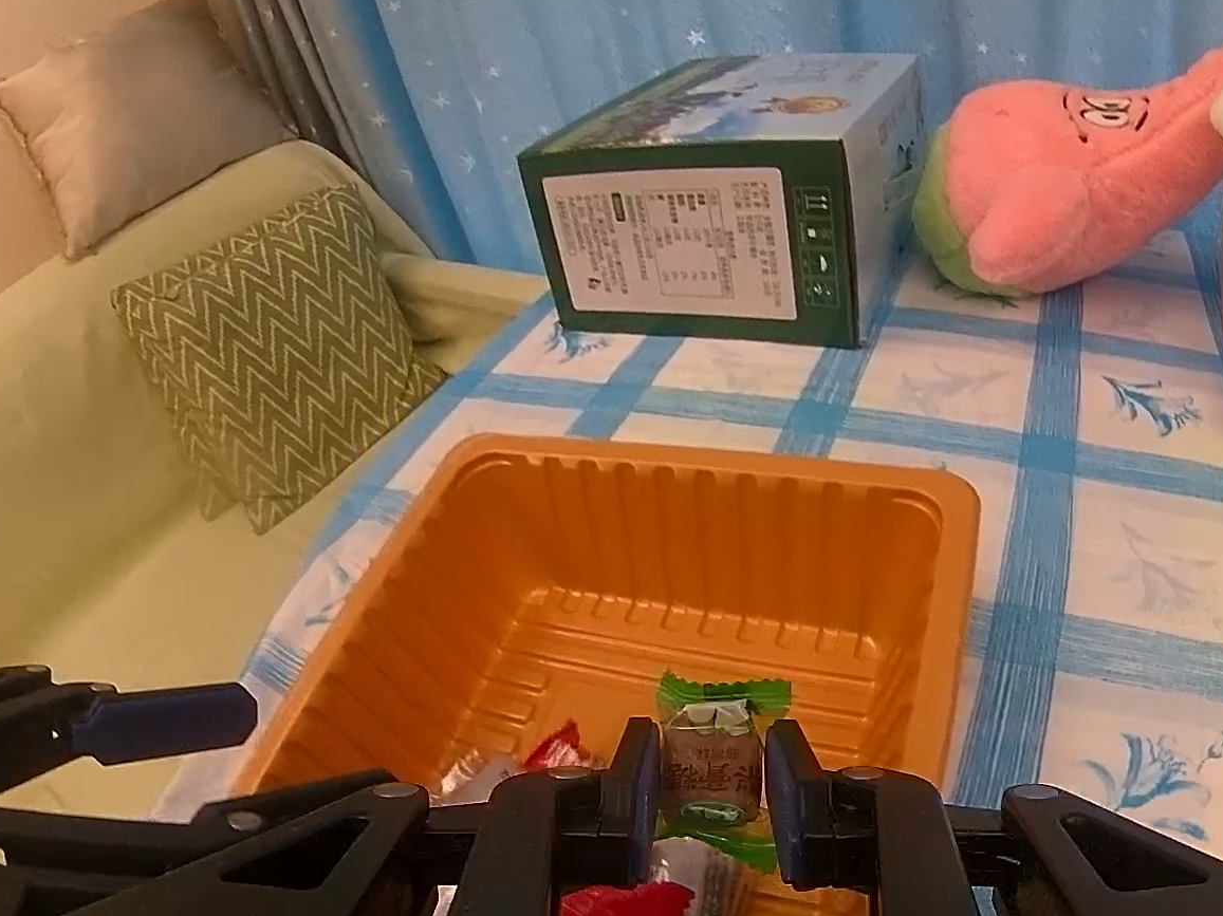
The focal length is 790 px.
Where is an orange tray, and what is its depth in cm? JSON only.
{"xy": [545, 575], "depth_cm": 34.6}
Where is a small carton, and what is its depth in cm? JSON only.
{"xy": [740, 198], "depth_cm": 39.7}
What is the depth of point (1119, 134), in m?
0.37
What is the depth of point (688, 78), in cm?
51.4
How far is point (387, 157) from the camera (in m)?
1.12
